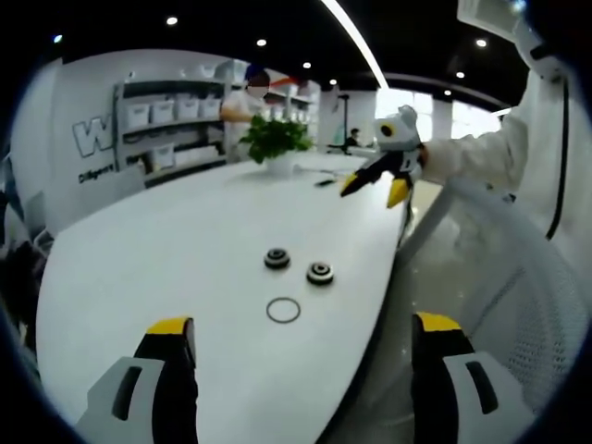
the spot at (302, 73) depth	3.676 meters.
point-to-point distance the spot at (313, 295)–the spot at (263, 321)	0.081 meters.
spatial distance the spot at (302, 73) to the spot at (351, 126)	2.041 meters.
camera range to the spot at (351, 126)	4.882 meters.
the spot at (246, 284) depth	0.285 meters.
